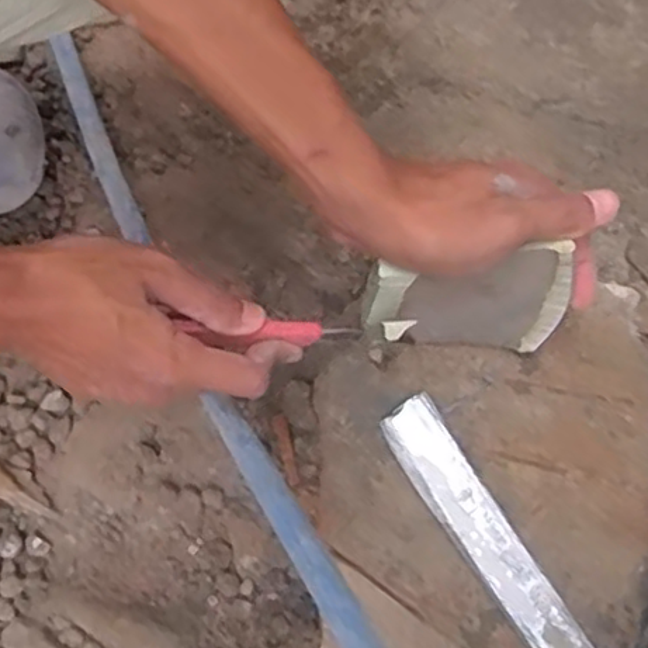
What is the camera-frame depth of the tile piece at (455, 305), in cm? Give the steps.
Edge pixels: (360, 313), (571, 294)
Actual size parallel to the image plane ≈ 11.6 cm
Size in pixels = √((571 - 360)² + (313 - 294)²) = 212 px
Focal length ≈ 810 px
Distance = focal length · actual size / size in pixels = 810 · 11.6 / 212 = 44.3 cm
